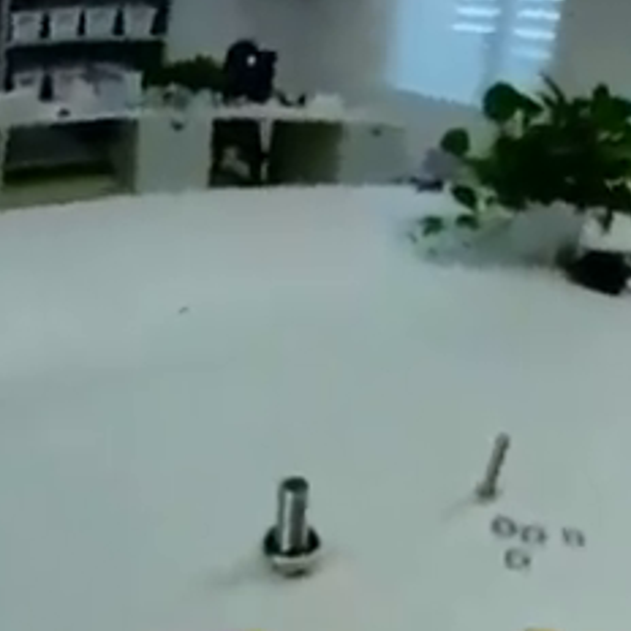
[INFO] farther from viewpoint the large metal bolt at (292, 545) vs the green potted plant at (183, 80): The green potted plant.
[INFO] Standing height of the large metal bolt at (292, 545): 2.6 inches.
